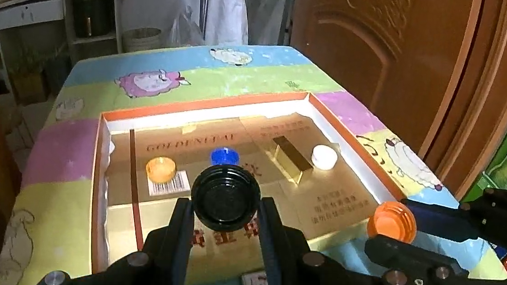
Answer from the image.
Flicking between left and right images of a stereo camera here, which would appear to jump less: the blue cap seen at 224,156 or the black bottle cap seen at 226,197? the blue cap
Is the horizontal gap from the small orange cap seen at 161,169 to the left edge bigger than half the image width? no
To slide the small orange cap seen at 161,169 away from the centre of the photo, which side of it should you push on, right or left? right
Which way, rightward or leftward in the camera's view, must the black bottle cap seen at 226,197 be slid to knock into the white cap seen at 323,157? rightward
